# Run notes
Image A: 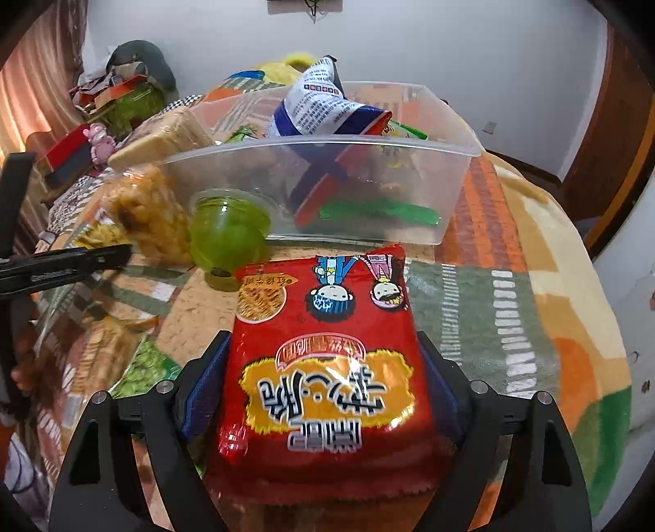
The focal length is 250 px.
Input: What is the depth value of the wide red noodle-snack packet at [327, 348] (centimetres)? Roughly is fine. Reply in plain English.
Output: The image puts the wide red noodle-snack packet at [327, 348] at a depth of 8 centimetres.
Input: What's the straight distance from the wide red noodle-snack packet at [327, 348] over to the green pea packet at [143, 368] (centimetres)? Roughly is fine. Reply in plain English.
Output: Between the wide red noodle-snack packet at [327, 348] and the green pea packet at [143, 368], the distance is 9 centimetres.
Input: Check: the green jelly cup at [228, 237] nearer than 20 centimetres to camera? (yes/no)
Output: Yes.
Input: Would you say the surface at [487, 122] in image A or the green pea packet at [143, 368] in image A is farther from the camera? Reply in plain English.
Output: Of the surface at [487, 122] in image A and the green pea packet at [143, 368] in image A, the one farther from the camera is the surface at [487, 122] in image A.
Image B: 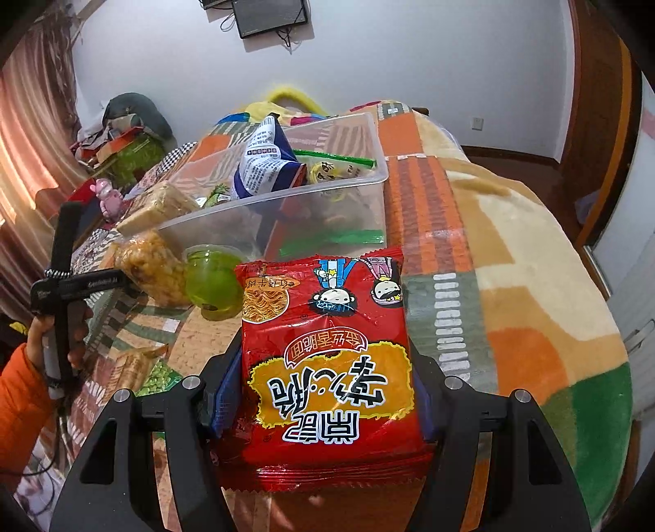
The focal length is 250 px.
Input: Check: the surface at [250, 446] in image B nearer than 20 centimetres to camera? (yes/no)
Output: Yes.
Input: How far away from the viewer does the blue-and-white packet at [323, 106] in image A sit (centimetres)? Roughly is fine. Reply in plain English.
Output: The blue-and-white packet at [323, 106] in image A is at a depth of 11 centimetres.
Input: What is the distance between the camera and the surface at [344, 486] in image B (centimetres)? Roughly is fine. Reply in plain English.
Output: The distance between the camera and the surface at [344, 486] in image B comes out to 6 centimetres.
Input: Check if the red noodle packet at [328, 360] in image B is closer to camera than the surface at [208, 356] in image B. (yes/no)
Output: Yes.
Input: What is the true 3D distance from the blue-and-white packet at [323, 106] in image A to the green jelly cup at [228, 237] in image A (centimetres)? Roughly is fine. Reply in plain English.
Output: A string stretched from the blue-and-white packet at [323, 106] in image A to the green jelly cup at [228, 237] in image A would measure 9 centimetres.
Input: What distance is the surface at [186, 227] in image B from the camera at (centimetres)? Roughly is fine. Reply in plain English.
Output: In camera coordinates, the surface at [186, 227] in image B has a depth of 17 centimetres.
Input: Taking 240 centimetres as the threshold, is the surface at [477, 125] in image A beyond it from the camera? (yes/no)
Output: No.
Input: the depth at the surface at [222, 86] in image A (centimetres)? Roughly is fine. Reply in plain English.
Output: The distance between the lens and the surface at [222, 86] in image A is 56 centimetres.
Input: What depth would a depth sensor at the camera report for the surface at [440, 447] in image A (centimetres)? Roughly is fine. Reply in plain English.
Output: The z-distance from the camera to the surface at [440, 447] in image A is 6 centimetres.
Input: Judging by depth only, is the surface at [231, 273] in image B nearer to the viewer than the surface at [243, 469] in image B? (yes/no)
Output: No.
